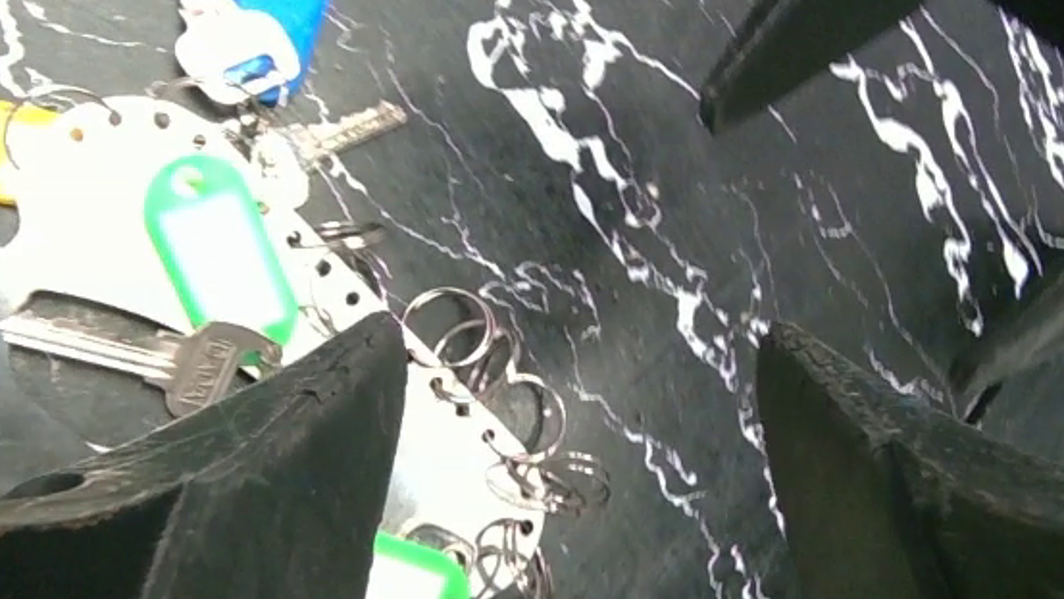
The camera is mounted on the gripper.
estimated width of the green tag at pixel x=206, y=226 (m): 0.021
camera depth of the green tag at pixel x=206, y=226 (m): 0.181
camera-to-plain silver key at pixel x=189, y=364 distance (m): 0.182
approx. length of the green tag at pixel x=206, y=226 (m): 0.040
